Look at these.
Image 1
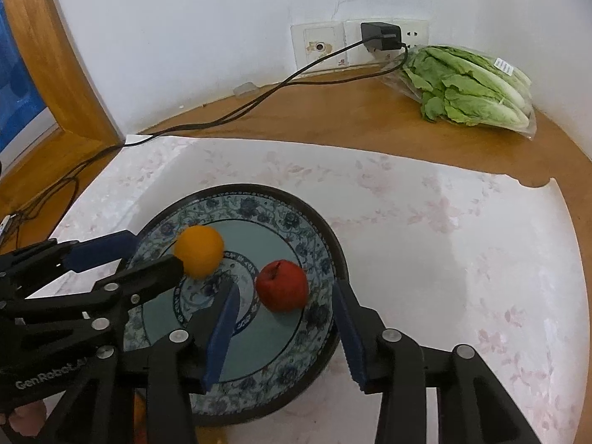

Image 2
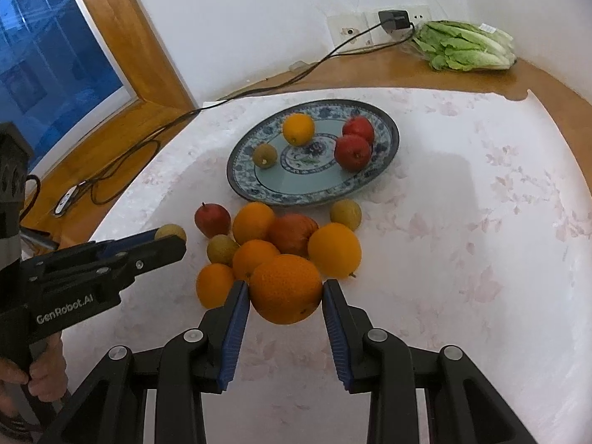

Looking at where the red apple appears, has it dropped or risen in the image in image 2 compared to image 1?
Risen.

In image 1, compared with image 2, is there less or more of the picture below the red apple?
Less.

